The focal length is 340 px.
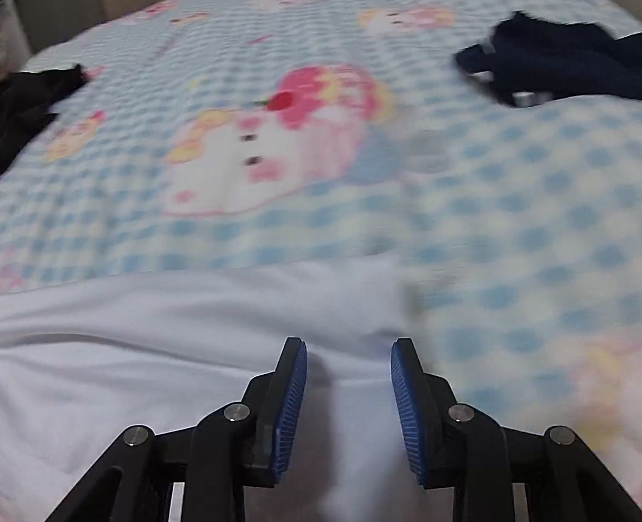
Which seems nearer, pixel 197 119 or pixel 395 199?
pixel 395 199

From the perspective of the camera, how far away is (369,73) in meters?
0.310

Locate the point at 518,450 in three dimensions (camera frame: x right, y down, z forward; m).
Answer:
(0.046, 0.046, 0.062)

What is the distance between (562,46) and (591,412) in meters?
0.283

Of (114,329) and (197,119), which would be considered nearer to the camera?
(114,329)

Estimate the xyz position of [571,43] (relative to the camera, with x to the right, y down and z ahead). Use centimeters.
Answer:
(21.5, -19.3, 19.2)

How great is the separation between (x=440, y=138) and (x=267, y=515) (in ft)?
0.793

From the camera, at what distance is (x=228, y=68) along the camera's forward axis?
354 millimetres

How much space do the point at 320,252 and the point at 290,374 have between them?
0.249 ft

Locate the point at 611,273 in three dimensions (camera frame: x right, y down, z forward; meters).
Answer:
(0.136, 0.006, 0.118)

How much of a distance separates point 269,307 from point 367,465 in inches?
2.74

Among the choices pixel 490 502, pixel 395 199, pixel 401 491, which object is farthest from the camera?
pixel 395 199

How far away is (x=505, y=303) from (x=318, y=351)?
0.293 ft

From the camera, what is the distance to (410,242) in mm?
166

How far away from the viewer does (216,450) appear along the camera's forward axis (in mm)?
66

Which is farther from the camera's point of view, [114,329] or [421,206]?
[421,206]

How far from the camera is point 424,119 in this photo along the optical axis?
241 millimetres

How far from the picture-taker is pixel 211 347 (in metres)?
0.131

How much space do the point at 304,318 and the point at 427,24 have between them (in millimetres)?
447

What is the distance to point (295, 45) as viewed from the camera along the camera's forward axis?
393mm

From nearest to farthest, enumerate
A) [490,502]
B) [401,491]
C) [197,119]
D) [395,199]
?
[490,502] < [401,491] < [395,199] < [197,119]

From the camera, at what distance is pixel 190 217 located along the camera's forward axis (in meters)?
0.203

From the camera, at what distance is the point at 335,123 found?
0.779ft
